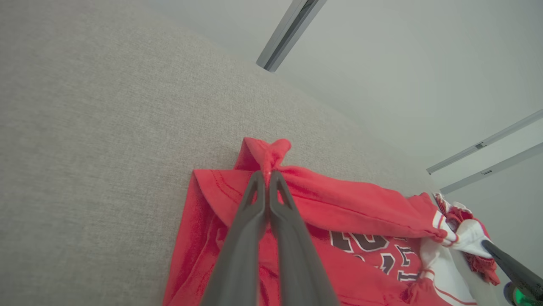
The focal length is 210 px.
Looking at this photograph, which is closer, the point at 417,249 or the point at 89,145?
the point at 89,145

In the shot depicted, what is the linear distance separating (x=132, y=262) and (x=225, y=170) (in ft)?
0.255

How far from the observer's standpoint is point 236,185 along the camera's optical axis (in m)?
0.148

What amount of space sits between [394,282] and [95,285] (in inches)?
9.26

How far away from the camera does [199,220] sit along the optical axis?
0.139 m

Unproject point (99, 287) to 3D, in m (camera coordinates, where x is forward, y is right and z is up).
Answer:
(0.102, -0.087, -0.072)

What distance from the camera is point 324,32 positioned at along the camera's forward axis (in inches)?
22.87

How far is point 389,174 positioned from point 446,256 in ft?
0.474

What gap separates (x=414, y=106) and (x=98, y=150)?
93.7cm

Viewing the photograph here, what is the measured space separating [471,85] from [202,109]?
0.938m

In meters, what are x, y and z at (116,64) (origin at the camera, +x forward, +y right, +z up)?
(0.181, -0.137, 0.073)

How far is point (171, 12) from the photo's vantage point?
0.518m

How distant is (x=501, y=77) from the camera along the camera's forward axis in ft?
2.224

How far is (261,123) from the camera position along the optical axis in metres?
0.245

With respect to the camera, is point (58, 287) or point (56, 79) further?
point (56, 79)

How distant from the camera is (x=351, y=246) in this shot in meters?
0.195

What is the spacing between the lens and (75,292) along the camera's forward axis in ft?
0.315

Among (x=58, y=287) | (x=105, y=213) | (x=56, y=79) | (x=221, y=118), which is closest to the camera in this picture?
(x=58, y=287)

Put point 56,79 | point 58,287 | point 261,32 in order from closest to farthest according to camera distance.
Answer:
point 58,287 < point 56,79 < point 261,32

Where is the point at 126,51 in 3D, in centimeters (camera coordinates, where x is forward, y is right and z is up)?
(19.9, -14.0, 9.3)

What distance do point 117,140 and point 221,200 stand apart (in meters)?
0.085

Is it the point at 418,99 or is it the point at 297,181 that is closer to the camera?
the point at 297,181

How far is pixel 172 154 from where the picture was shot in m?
0.161
